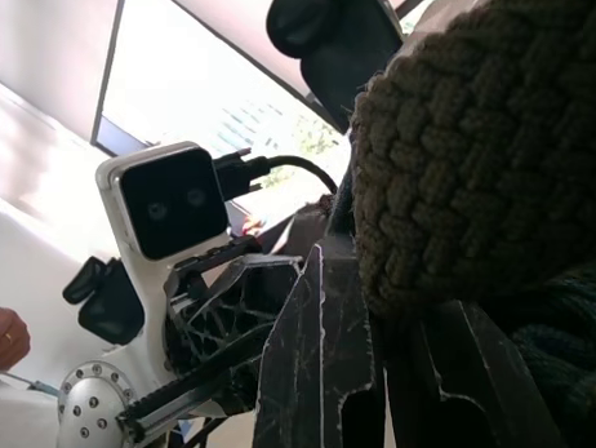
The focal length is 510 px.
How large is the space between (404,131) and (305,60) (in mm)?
1205

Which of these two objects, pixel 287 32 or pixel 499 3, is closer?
pixel 499 3

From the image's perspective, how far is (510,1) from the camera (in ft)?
0.175

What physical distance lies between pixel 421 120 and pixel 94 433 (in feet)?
0.920

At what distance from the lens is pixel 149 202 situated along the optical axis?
0.664ft

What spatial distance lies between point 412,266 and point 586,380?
0.053 meters

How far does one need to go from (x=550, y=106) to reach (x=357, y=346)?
3.5 cm

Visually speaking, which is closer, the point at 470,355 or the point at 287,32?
the point at 470,355

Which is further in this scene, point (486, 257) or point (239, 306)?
point (239, 306)

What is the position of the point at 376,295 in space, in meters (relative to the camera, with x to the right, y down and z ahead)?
(0.010, 0.009, 0.068)

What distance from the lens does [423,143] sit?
0.059m

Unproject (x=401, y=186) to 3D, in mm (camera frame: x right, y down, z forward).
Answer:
(13, -5, 61)

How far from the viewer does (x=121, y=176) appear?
199mm

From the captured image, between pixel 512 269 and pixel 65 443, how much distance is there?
0.290m

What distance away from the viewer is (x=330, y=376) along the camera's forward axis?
0.059m

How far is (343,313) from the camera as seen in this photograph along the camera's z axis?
0.216 feet

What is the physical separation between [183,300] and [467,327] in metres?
0.139

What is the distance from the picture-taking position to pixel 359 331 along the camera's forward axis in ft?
0.208

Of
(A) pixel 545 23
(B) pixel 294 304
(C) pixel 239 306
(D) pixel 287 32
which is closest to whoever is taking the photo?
(A) pixel 545 23

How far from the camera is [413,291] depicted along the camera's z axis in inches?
2.54

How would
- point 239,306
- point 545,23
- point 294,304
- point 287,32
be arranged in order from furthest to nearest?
point 287,32
point 239,306
point 294,304
point 545,23

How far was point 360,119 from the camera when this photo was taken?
66mm

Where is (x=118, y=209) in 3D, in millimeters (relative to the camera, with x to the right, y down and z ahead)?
(-71, -6, 206)
